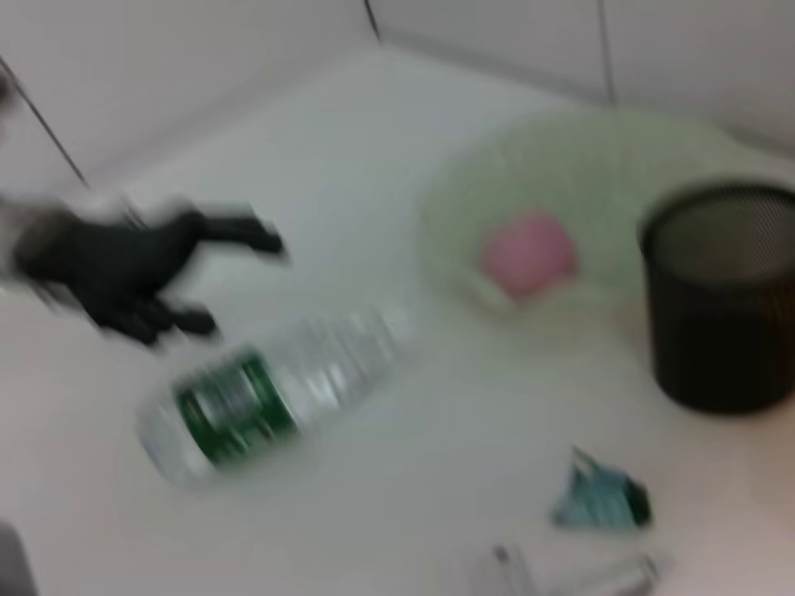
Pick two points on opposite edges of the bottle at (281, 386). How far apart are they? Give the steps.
True size: about 18.0 cm
Endpoints: (146, 449), (406, 330)
Apparent size = sqrt((406 - 146)^2 + (449 - 330)^2) = 286 px
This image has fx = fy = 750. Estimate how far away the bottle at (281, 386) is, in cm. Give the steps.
Depth = focal length * true size / apparent size = 750 * 18.0 / 286 = 47.2 cm
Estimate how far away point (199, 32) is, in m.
0.875
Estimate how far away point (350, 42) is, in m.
0.919
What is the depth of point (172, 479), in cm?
45.8
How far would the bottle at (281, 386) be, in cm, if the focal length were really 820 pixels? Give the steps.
Depth = focal length * true size / apparent size = 820 * 18.0 / 286 = 51.6 cm
